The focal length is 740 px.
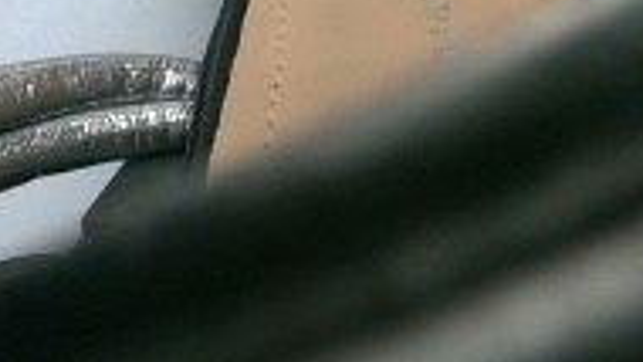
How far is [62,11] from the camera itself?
16.2 cm

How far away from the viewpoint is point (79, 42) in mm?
158

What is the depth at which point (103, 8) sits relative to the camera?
0.162 meters

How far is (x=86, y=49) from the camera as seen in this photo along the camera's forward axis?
15.7 centimetres

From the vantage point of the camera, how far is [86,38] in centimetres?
15.8

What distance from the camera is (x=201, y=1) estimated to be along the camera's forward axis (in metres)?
0.163

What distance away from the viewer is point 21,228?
0.428 feet
